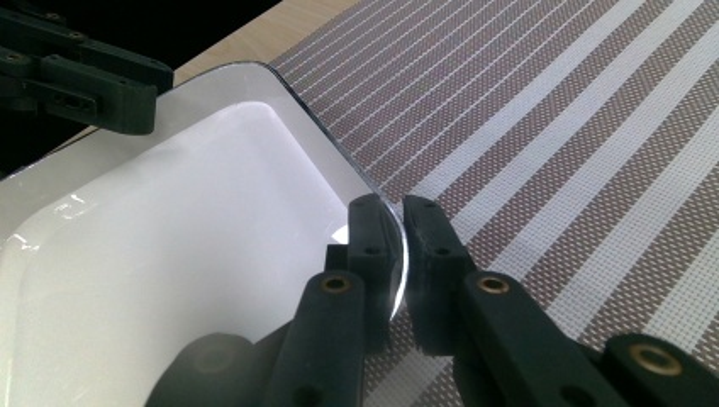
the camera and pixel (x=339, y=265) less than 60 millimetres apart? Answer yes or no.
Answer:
no
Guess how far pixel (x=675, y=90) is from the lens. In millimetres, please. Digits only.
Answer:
158
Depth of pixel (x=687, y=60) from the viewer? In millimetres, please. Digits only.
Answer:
166
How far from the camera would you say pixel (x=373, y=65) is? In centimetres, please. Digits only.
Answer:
22.0
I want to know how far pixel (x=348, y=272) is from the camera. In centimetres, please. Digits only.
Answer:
7.3
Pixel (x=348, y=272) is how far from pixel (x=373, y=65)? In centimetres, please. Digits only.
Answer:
17.5
